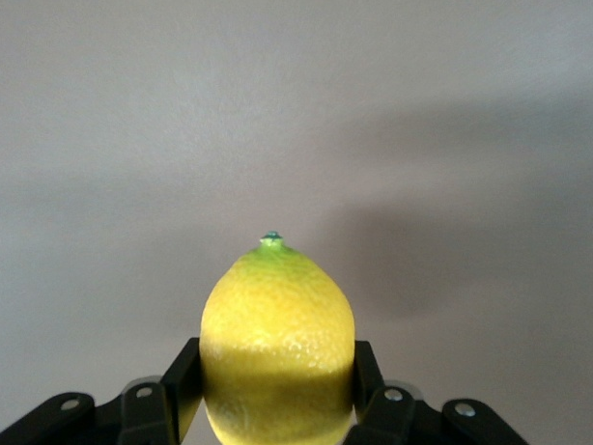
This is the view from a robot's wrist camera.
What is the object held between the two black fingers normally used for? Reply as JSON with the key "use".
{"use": "flavouring food and drinks"}
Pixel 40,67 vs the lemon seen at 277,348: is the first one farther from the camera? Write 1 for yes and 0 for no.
1
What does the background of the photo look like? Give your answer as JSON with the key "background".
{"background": "plain grey surface with soft shadows"}
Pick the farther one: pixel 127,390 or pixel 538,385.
Pixel 538,385.
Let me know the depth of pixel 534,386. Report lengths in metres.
0.279 m.
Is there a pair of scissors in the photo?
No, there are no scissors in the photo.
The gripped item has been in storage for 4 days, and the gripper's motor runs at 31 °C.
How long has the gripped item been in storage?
It has been in storage for 4 days.
